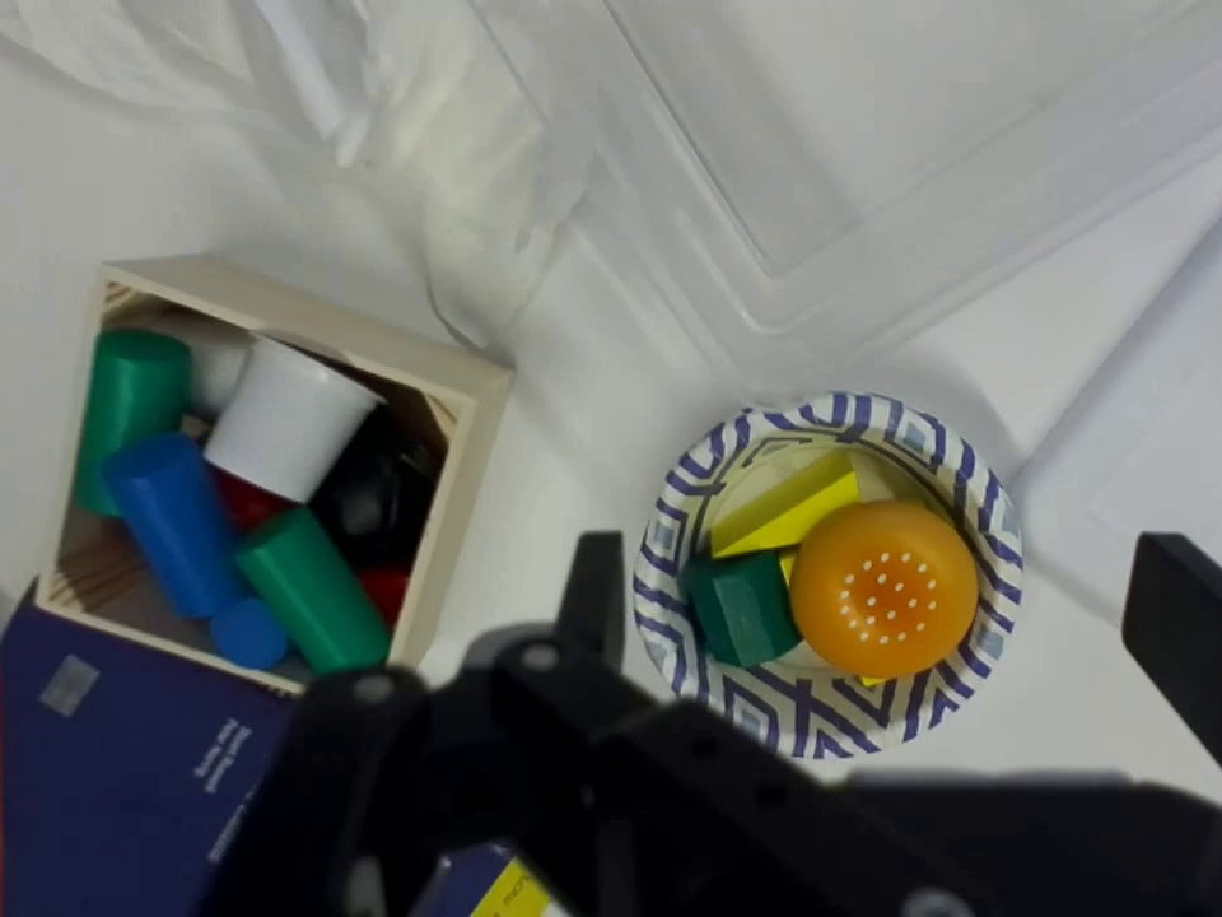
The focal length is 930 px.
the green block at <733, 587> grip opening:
3.7 cm
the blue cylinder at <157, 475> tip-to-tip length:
6.2 cm
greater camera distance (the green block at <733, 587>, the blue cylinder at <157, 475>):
the green block
